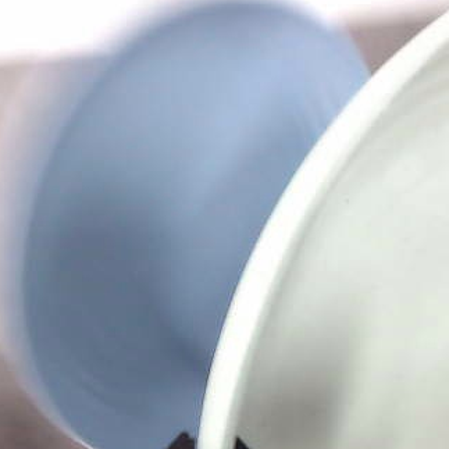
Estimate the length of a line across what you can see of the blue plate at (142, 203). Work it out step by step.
Actual size ≈ 17.5 cm
Edge pixels: (48, 413), (248, 0)
Size in the image = √((248 - 48)² + (413 - 0)²) = 459 px
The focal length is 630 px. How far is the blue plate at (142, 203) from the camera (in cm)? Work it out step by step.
Depth = focal length · actual size / size in the image = 630 · 17.5 / 459 = 24.0 cm
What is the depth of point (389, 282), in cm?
14.4
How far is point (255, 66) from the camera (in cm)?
26.8
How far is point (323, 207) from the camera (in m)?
0.122
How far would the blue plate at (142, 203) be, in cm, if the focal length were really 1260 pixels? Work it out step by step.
Depth = focal length · actual size / size in the image = 1260 · 17.5 / 459 = 48.0 cm
